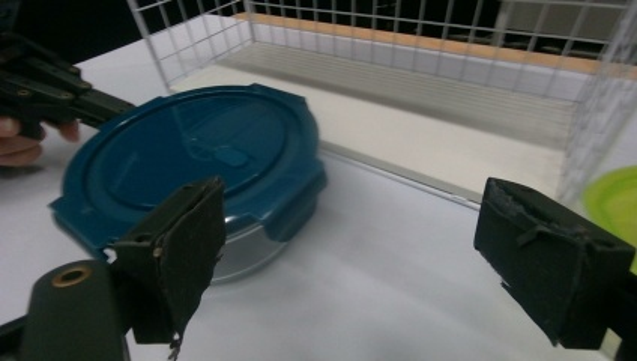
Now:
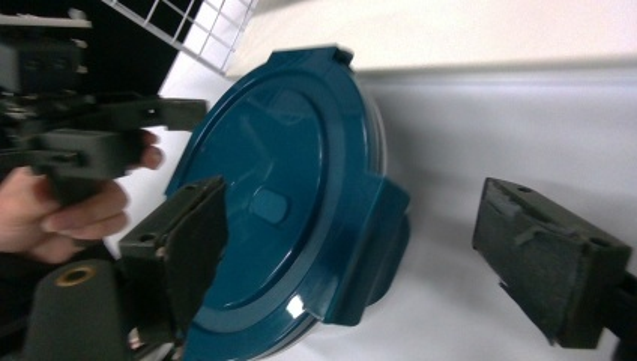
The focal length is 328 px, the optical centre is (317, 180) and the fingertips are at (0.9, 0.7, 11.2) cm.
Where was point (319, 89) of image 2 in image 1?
[286, 112]
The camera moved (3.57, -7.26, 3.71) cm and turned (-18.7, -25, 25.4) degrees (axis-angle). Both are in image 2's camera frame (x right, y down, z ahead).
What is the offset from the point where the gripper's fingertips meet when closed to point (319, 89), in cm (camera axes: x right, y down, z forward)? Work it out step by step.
Match in image 1: (286, 112)
Lens distortion: small
With the camera's turn undone = (286, 112) rotated by (18.7, 25, -25.4) degrees = (377, -25)
Parallax in y = -25 - 89 = -114 px
Pixels from centre = -25 - 180 = -205 px
Depth = (focal length * move down - pixels from centre * move ahead) / parallax = (328 * (-7.26) - (-205) * 3.71) / (-114) = (-2381.28 - (-760.55)) / (-114) = -1620.73 / (-114) = 14.2 cm
Right of the camera = (x - centre x) * depth / focal length = (319 - 317) * 14.2 / 328 = 0.1 cm
Down from the camera = (y - centre y) * depth / focal length = (89 - 180) * 14.2 / 328 = -3.9 cm
From the fingertips = (right, down, depth) - fingertips = (0.1, -3.9, 14.2) - (0.9, 0.7, 11.2) = (-0.8, -4.6, 3.0) cm
Between the fingers? no
